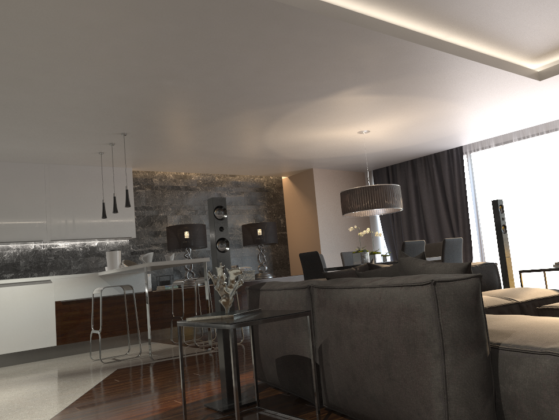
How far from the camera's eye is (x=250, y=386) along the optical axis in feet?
11.8

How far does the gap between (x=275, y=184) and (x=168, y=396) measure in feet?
20.4

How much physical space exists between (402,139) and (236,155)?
2423 millimetres

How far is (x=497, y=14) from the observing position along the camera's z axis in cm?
402

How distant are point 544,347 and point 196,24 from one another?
2.94m

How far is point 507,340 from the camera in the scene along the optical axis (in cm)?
201

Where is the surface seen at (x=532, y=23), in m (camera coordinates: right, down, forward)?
(2.20, -1.62, 4.21)

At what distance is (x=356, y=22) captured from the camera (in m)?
3.69

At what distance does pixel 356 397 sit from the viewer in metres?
2.35

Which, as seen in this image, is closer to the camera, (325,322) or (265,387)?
(325,322)

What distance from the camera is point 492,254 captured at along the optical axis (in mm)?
7995

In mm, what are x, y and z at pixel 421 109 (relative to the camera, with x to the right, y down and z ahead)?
(1669, -1189, 5842)

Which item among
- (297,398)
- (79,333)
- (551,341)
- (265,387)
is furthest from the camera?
(79,333)

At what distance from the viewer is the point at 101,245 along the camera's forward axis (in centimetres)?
769

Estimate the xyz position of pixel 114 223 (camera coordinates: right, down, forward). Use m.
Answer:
(-2.33, 0.18, 7.50)

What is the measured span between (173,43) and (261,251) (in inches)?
209

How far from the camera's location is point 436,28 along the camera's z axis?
4.21 metres

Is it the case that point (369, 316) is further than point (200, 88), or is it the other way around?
point (200, 88)

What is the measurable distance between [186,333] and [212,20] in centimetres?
510

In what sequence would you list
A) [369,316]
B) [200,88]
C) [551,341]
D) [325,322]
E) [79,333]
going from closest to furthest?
[551,341]
[369,316]
[325,322]
[200,88]
[79,333]

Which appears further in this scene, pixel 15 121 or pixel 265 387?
pixel 15 121

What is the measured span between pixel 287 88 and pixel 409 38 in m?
1.34

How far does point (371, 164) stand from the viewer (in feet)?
29.3
